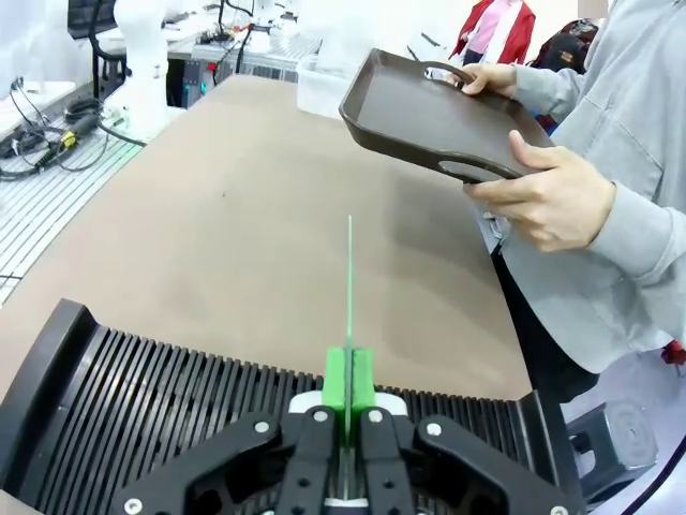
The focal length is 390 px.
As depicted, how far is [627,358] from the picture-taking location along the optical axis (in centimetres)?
178.8

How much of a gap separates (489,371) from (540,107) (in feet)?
1.63

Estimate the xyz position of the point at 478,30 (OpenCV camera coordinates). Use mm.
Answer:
(1015, -1769, 2373)

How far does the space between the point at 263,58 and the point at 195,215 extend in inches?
63.09

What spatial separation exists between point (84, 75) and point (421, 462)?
385.1 centimetres

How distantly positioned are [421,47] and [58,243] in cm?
210.2

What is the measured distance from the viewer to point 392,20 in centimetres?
274.4

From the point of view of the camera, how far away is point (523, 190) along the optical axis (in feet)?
0.97

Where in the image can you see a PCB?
[349,310]

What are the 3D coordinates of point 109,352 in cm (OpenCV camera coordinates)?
(-19.9, 7.3, 28.1)

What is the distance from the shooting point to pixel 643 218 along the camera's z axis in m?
0.27

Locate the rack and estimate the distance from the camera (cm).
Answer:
[160, 397], 26.7 cm

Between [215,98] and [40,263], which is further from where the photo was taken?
[215,98]

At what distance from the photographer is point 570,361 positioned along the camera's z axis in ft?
1.55

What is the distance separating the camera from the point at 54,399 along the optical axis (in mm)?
229

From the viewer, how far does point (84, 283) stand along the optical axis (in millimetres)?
352

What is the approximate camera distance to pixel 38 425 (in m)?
0.20

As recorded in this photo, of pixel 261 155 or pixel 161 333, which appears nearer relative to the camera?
pixel 161 333

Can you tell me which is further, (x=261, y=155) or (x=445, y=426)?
(x=261, y=155)
